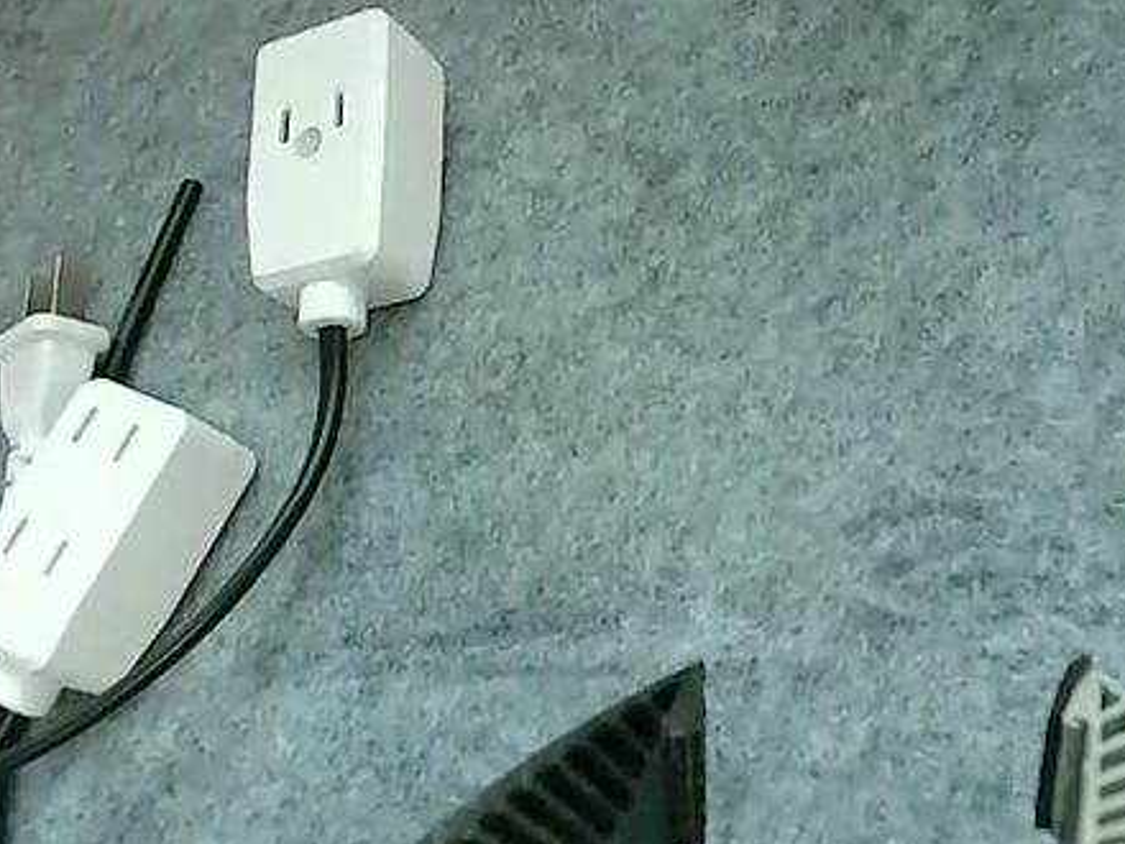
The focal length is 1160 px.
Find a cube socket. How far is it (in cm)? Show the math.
Pixel: (341, 159)
Opposite edges: (345, 16), (345, 331)
Span in pixels = 331 − 16 = 315 px
True span ≈ 5.7 cm
Depth = focal length × true span ÷ span in pixels = 1160 × 5.7 ÷ 315 = 21.0 cm
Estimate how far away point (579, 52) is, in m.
0.212
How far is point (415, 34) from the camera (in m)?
0.228
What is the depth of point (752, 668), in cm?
16.1
